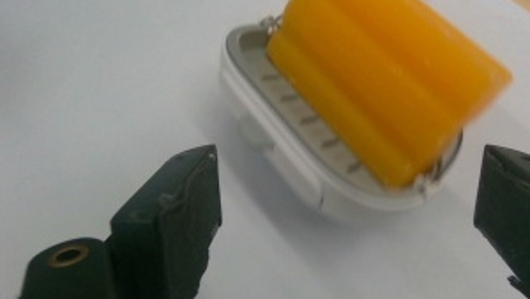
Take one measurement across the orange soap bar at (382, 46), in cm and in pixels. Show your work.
Physical size ≈ 6.6 cm
Edges: (322, 114), (421, 4)
Size in pixels = √((421 - 322)² + (114 - 4)²) = 148 px
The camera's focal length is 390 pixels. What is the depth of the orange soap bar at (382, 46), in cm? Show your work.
Depth = focal length × physical size / size in pixels = 390 × 6.6 / 148 = 17.4 cm
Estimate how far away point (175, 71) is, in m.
0.252
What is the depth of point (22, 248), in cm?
19.7
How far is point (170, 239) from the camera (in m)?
0.070
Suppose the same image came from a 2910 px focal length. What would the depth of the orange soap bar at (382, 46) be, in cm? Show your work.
Depth = focal length × physical size / size in pixels = 2910 × 6.6 / 148 = 129.8 cm
